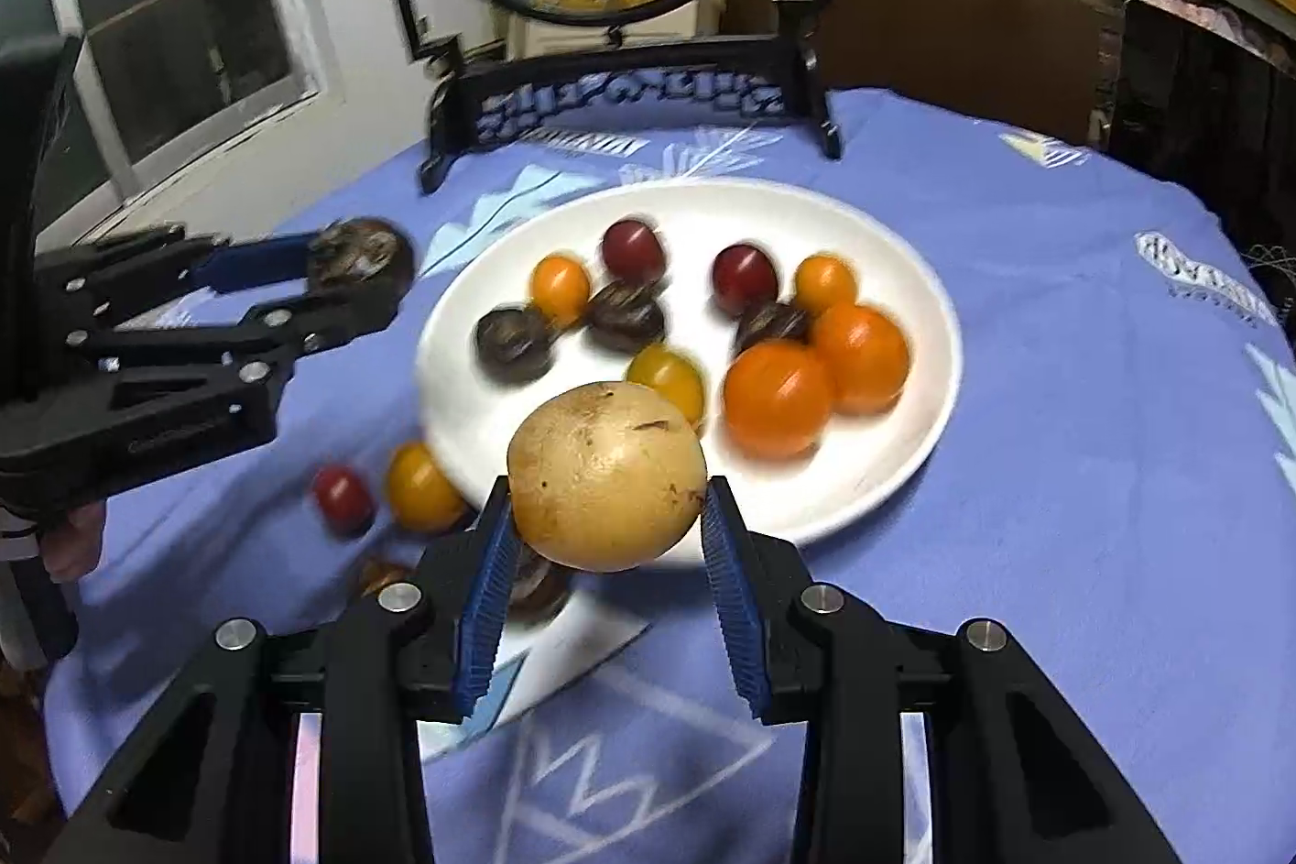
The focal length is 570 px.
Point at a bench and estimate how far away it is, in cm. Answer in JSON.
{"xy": [1067, 459], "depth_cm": 19.2}
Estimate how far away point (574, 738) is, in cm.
15.4
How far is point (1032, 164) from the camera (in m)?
0.403
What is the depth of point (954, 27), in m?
0.814
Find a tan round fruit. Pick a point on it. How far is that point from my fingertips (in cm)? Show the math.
Where the fingertips would meet: pixel (618, 504), depth ≈ 12.9 cm
Tan round fruit: pixel (604, 475), depth ≈ 10.3 cm
Forward = object depth − fingertip depth = 10.3 − 12.9 = -2.6 cm
Right of the fingertips ≈ -0.3 cm
Down from the fingertips ≈ -1.3 cm
Total distance = √(forward² + right² + down²) = √((-2.6)² + (-0.3)² + (-1.3)²) = 2.9 cm
